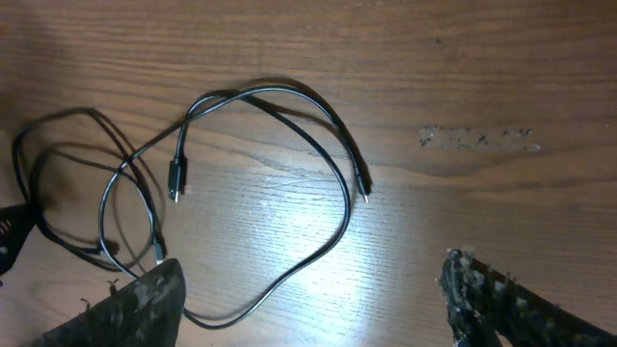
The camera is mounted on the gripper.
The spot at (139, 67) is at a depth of 275 millimeters.
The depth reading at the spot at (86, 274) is 387 millimeters.
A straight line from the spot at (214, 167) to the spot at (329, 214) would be 114 millimeters long.
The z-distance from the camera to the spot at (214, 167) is 290 millimeters.
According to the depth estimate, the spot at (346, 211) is 268 millimeters from the camera.
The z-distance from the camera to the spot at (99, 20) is 270 millimeters.
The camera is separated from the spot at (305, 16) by 228 millimeters.
